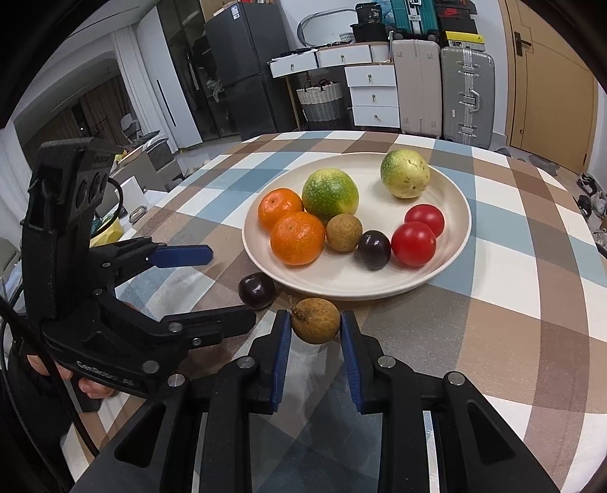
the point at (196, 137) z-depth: 244 cm
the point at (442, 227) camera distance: 16 cm
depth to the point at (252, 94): 160 cm
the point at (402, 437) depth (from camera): 4 cm
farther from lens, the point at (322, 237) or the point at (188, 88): The point at (188, 88)
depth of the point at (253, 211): 21 cm
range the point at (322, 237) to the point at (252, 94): 212 cm
